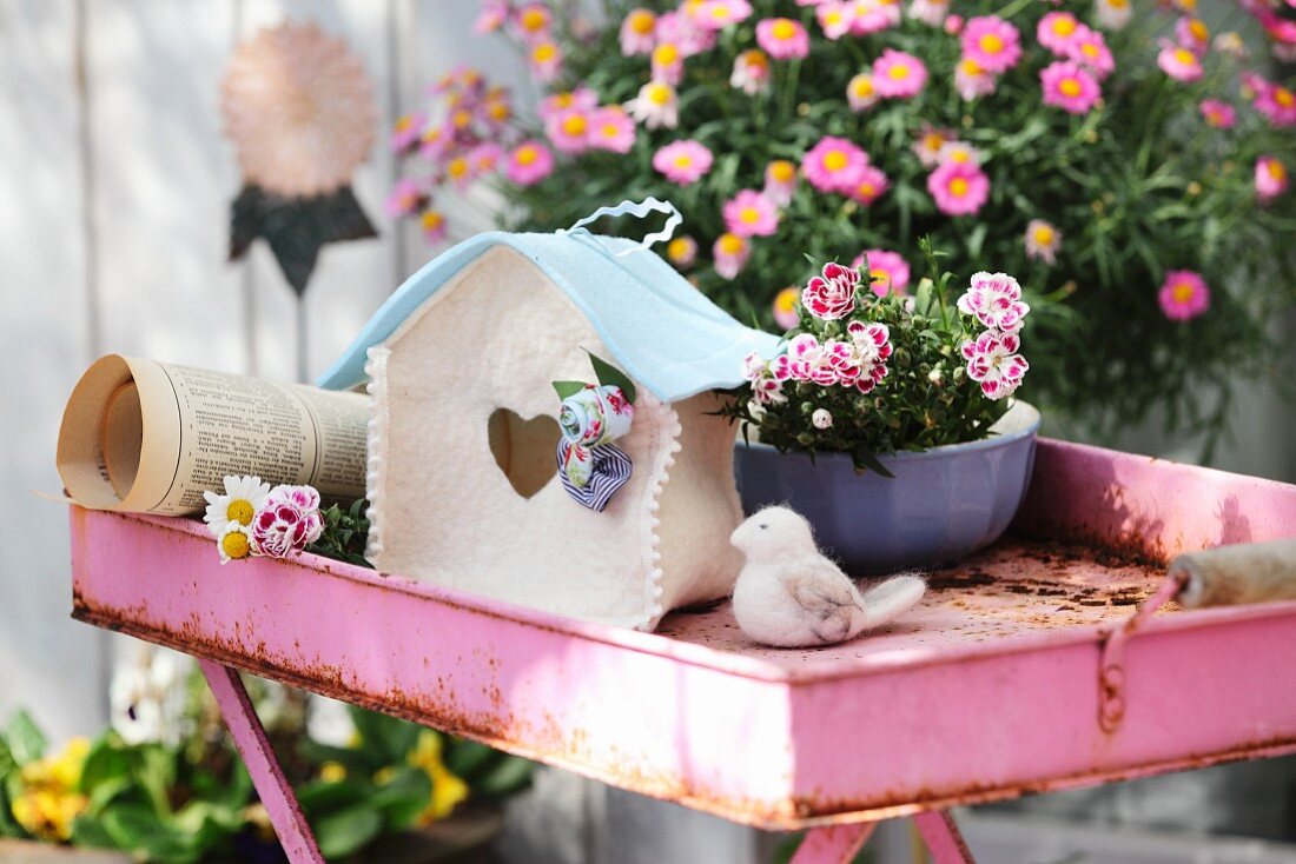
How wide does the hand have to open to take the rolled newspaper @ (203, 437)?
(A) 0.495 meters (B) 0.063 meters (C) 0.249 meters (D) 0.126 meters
B
